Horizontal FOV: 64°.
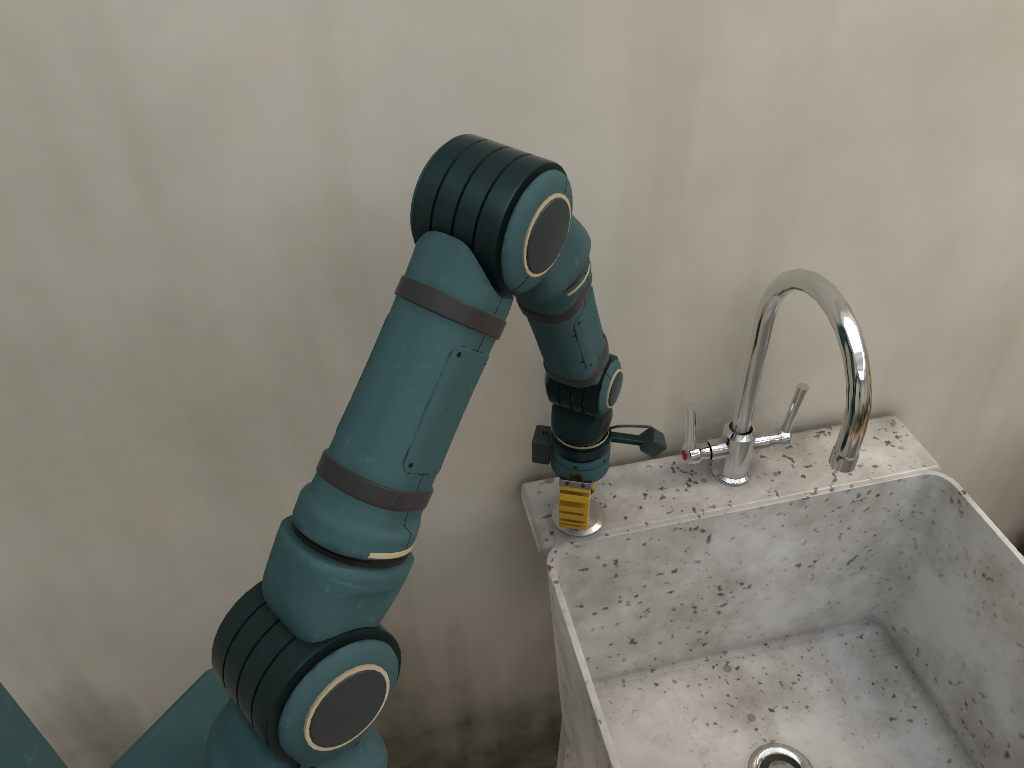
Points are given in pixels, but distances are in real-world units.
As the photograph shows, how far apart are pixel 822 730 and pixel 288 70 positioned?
1074 millimetres

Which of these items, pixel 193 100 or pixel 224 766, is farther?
pixel 193 100

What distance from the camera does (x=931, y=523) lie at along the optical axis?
44.28 inches

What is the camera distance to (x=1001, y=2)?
32.17 inches

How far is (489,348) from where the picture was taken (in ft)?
1.967

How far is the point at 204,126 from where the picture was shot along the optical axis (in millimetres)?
718

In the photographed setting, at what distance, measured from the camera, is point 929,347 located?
1117mm

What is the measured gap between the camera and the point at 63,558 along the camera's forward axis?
99.9cm

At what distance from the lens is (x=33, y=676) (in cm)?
112.3

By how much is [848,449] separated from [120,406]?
0.755 m

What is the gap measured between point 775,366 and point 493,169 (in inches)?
25.44

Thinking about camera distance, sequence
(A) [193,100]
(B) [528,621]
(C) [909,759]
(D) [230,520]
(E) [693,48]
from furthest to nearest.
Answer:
(B) [528,621] → (C) [909,759] → (D) [230,520] → (E) [693,48] → (A) [193,100]

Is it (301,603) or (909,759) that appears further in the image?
(909,759)

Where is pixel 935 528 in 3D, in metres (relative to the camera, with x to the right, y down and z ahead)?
(0.579, 0.198, 1.119)

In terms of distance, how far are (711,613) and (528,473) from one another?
13.53 inches

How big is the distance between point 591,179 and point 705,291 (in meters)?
0.219

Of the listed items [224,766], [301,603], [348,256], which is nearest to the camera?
[301,603]

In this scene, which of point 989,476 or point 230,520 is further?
point 989,476

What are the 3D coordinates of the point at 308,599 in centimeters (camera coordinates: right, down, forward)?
(-14.0, 14.8, 56.3)

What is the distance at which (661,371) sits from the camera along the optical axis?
1030mm

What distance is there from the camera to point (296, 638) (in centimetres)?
57.9

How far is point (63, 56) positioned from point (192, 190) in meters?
0.143

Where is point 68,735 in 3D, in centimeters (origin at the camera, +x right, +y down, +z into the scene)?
(-66.4, 52.6, 122.4)
